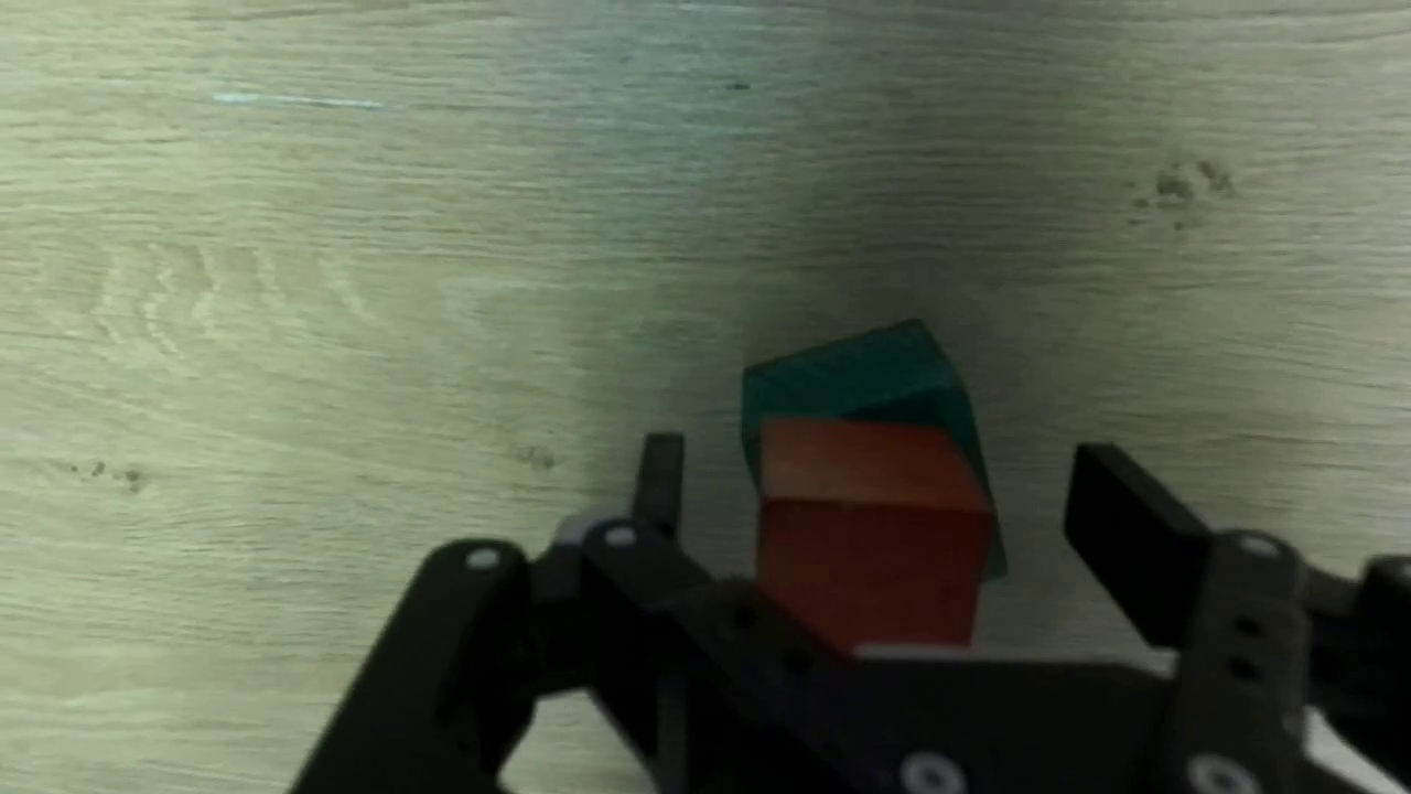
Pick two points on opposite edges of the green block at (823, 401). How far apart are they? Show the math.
Real size ≈ 5.4 cm
Edge pixels: (742, 395), (972, 413)
Size in the image = sqrt((972 - 742)^2 + (413 - 395)^2) = 231 px
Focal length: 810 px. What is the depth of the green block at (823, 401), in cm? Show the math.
Distance = focal length * real size / size in the image = 810 * 5.4 / 231 = 18.9 cm
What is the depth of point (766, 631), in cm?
9.1
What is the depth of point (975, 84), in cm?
20.0
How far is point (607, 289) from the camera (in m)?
0.224
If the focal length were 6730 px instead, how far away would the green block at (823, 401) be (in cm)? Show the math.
Distance = focal length * real size / size in the image = 6730 * 5.4 / 231 = 157.3 cm
